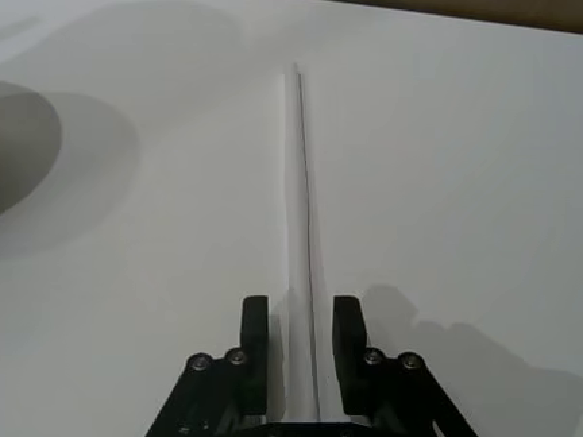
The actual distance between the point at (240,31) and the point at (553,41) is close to one hundred seventy-three millimetres.
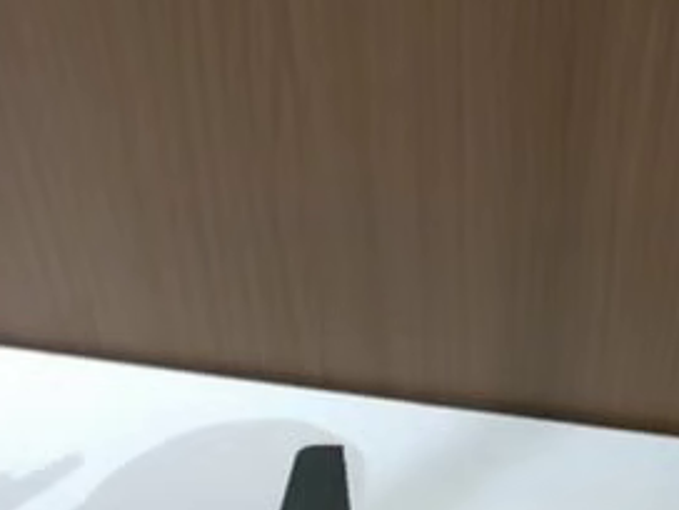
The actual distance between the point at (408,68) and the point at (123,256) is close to one hundred fifty-nine millimetres.
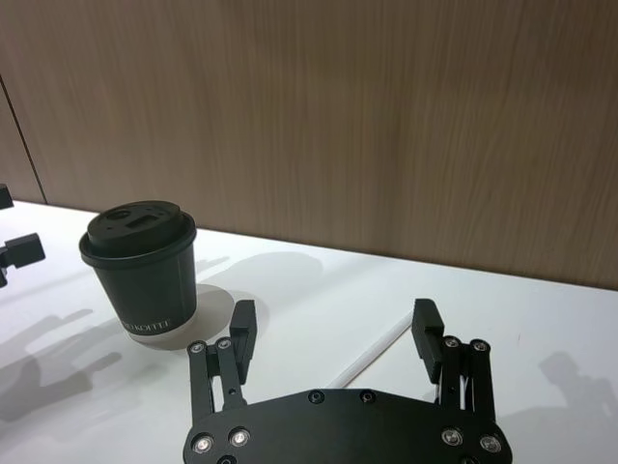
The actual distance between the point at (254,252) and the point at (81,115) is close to three hundred one millimetres.
